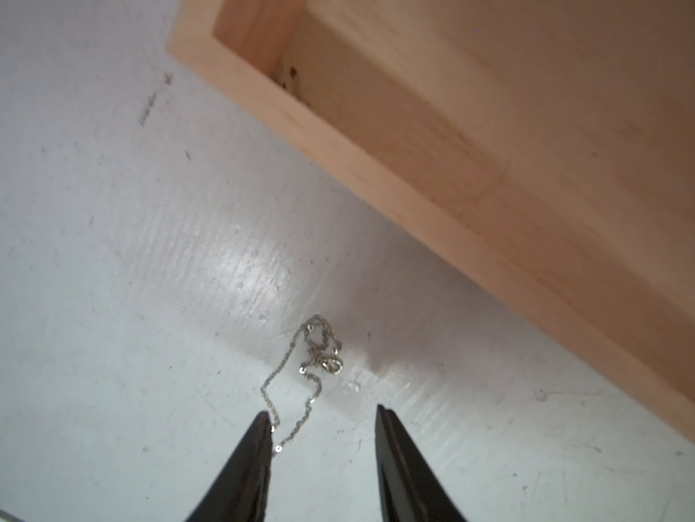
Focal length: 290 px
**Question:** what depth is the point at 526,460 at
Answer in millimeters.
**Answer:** Depth: 126 mm.

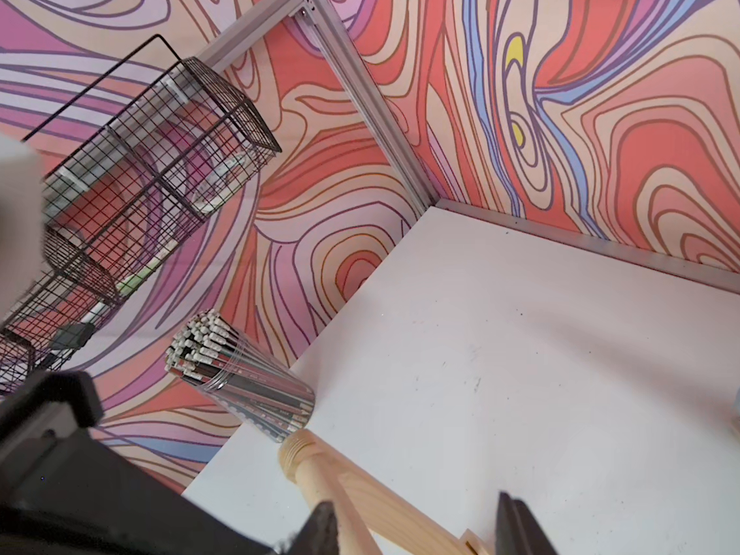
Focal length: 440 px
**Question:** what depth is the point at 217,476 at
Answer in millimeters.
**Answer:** Depth: 672 mm.

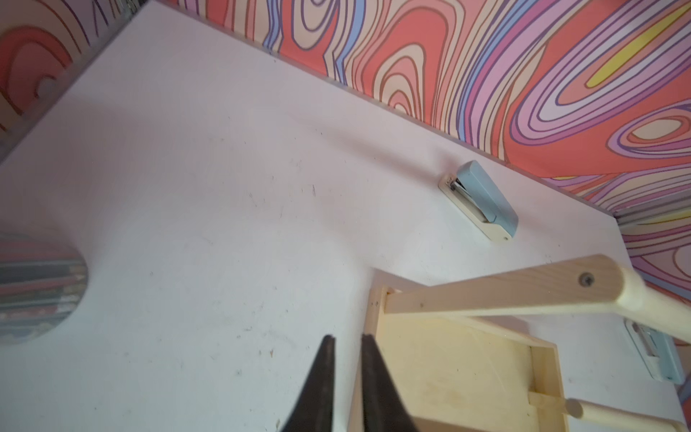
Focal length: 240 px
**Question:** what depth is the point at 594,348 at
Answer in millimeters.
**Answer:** Depth: 449 mm.

